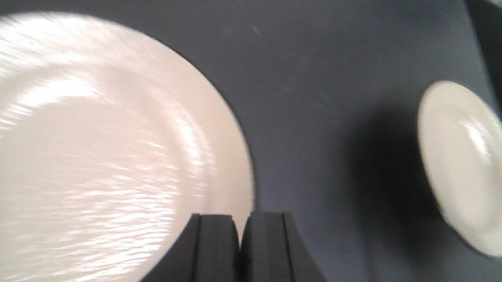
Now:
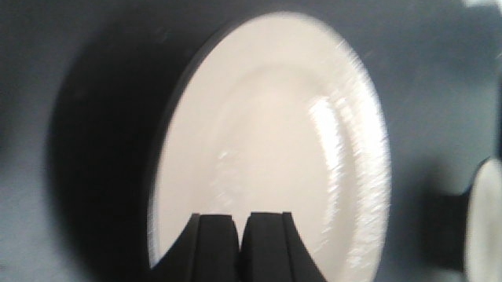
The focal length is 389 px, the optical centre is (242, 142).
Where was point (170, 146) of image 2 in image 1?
out of view
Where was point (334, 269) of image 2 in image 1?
hidden
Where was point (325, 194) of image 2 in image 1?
[177, 175]
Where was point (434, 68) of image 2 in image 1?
[344, 19]
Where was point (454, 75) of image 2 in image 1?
[382, 18]
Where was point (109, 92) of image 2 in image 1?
out of view
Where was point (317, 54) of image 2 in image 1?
[99, 44]
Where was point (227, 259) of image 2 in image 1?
on the gripper
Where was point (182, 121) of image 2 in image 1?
out of view
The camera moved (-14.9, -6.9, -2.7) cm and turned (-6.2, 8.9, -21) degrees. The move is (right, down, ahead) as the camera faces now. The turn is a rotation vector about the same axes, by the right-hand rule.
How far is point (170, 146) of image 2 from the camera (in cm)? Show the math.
Match in image 1: out of view, so can't triangulate
Depth ≈ 17.8 cm
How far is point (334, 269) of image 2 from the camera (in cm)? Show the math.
Match in image 1: hidden, so can't triangulate
Depth ≈ 28.2 cm
